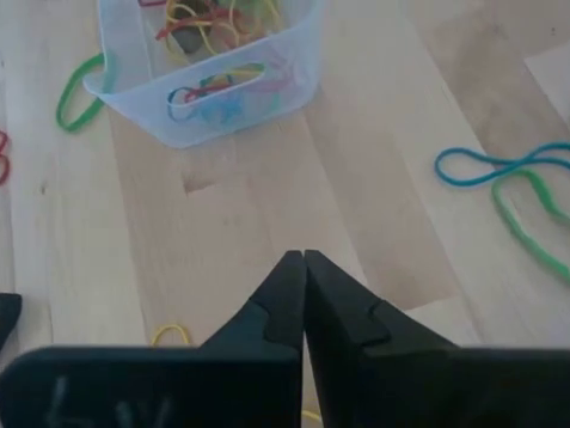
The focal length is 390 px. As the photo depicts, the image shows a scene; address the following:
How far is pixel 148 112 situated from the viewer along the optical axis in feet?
0.727

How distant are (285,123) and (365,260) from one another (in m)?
0.107

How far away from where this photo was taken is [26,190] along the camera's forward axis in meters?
0.288

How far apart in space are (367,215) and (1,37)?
14.76 inches

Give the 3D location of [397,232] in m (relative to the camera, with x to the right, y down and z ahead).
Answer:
(0.066, 0.011, 0.235)

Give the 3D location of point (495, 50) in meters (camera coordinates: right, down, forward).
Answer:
(0.137, -0.106, 0.260)

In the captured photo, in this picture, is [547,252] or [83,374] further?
[547,252]

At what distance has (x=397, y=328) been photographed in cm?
6.7

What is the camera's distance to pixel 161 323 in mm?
240

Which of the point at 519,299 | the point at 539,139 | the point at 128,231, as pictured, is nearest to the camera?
the point at 519,299

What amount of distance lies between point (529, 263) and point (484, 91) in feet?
0.362

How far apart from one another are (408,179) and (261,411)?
0.226m

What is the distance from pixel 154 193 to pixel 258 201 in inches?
3.01

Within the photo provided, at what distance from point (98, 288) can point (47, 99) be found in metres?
0.175

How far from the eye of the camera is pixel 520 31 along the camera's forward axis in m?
0.261

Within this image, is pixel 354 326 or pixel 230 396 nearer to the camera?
pixel 230 396

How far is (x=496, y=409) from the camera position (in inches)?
1.41

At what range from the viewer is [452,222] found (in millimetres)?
231

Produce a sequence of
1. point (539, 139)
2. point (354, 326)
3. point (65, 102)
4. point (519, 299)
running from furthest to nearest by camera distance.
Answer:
1. point (65, 102)
2. point (539, 139)
3. point (519, 299)
4. point (354, 326)

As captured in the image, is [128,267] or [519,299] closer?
[519,299]

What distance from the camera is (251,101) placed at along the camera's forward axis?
240mm

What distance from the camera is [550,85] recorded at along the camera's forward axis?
24.7 centimetres

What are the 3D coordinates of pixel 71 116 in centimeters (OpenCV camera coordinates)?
(-17.4, -7.9, 30.2)
